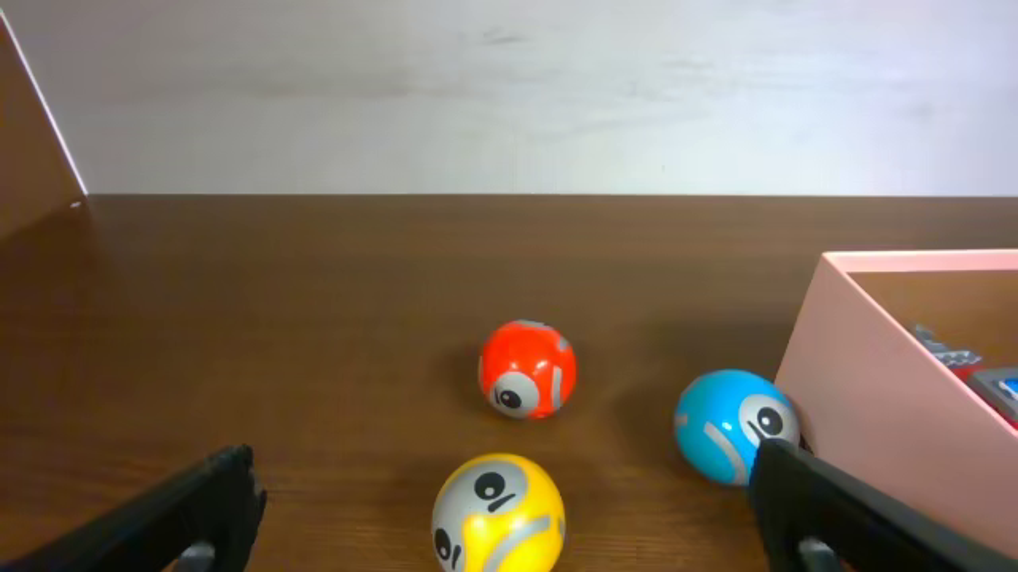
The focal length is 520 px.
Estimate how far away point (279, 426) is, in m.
0.316
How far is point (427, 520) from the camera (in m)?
0.262
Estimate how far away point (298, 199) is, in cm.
61.5
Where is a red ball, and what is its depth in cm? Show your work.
Pixel: (528, 359)
Opposite edges: (479, 369), (575, 369)
Size in pixels = 575 − 479 = 96 px
True size ≈ 5.5 cm
Distance = focal length × true size / size in pixels = 520 × 5.5 / 96 = 29.8 cm
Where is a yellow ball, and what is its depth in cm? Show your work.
Pixel: (500, 510)
Opposite edges: (433, 513), (563, 513)
Size in pixels = 563 − 433 = 130 px
True size ≈ 5.4 cm
Distance = focal length × true size / size in pixels = 520 × 5.4 / 130 = 21.6 cm
